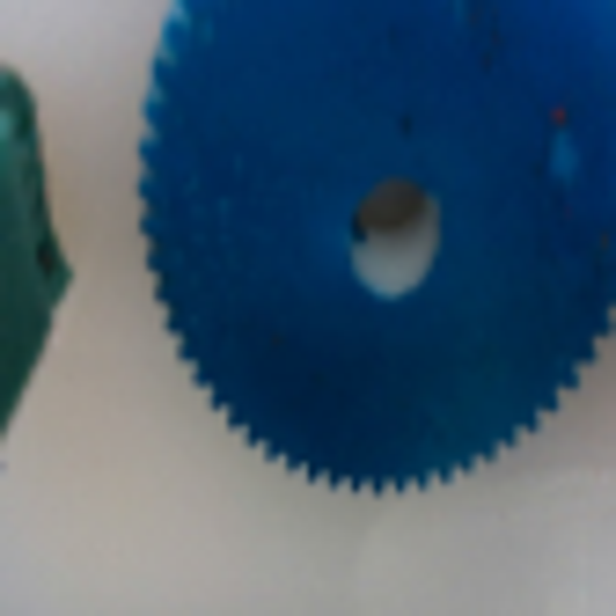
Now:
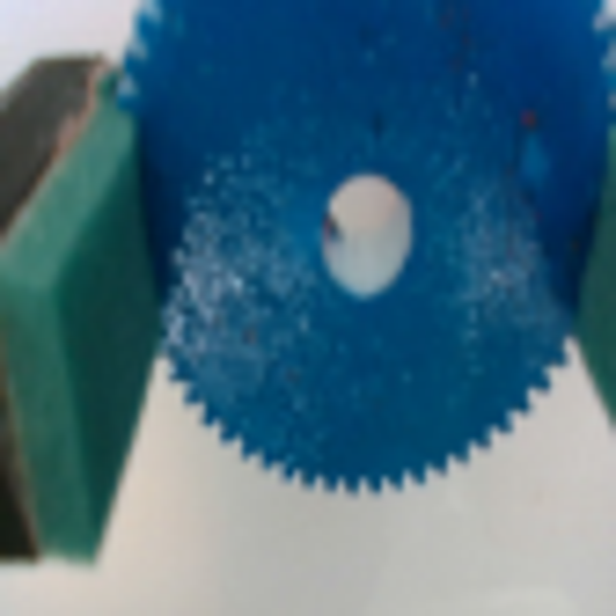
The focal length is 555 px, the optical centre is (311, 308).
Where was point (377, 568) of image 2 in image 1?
out of view
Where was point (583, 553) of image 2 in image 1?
out of view
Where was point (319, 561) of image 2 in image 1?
out of view
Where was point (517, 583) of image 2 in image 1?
out of view
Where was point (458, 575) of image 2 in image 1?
out of view
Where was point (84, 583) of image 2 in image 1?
out of view
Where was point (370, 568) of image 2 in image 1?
out of view
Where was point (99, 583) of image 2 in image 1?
out of view
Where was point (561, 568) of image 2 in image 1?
out of view
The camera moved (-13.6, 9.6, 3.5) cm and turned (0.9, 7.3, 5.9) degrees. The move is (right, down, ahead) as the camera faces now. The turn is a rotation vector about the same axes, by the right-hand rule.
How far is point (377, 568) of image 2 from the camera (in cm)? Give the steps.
Match in image 1: out of view, so can't triangulate
Depth ≈ 29.5 cm
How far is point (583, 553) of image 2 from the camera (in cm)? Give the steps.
Match in image 1: out of view, so can't triangulate
Depth ≈ 31.9 cm
